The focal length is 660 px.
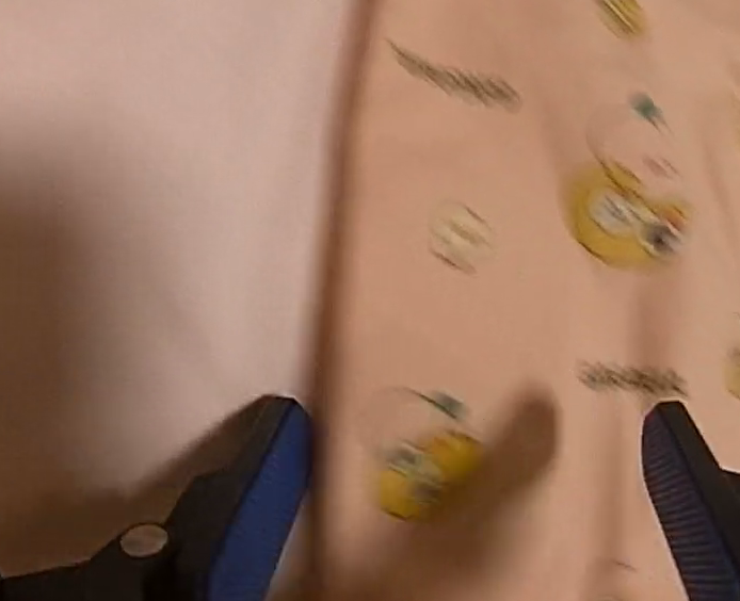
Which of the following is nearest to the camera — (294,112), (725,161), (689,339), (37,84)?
(37,84)

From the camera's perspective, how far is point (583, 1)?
0.16 metres

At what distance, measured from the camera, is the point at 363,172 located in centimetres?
11.5

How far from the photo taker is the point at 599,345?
0.14 m

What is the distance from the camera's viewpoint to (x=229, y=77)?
0.340ft

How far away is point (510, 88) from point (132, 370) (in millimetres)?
96

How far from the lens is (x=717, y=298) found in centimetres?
16.5

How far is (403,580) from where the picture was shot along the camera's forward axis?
0.363ft

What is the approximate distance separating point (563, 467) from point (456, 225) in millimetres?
55

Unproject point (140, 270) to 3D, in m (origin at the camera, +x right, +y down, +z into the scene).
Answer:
(-0.035, -0.004, 0.094)

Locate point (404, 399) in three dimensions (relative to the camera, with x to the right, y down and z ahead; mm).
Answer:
(6, 17, 114)

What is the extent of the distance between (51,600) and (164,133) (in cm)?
6.9

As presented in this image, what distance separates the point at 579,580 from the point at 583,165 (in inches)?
3.73

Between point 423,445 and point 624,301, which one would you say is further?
point 624,301

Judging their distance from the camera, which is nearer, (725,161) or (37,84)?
(37,84)

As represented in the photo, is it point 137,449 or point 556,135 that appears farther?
point 556,135

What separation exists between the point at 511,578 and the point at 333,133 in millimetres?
92

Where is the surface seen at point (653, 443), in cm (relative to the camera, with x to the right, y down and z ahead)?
(5.0, 2.7, 10.9)

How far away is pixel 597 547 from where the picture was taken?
0.13m

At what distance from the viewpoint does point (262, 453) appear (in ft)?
0.31

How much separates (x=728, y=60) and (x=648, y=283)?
11.3cm

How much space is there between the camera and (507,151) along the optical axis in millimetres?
132

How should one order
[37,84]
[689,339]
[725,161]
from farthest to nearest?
[725,161] > [689,339] > [37,84]
